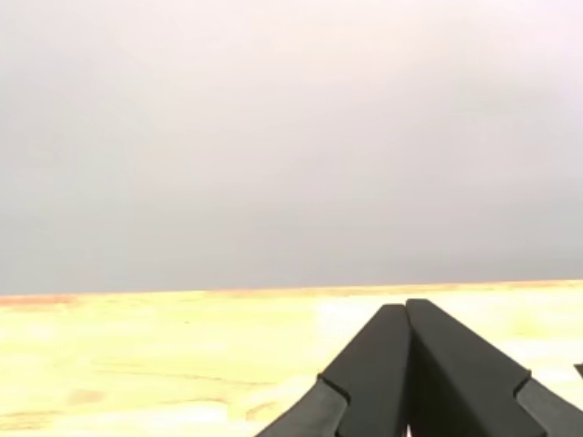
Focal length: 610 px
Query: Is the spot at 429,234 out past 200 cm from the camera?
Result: No.
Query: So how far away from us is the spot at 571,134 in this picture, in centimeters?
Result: About 99.4 cm.
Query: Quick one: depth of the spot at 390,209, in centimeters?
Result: About 105.2 cm.
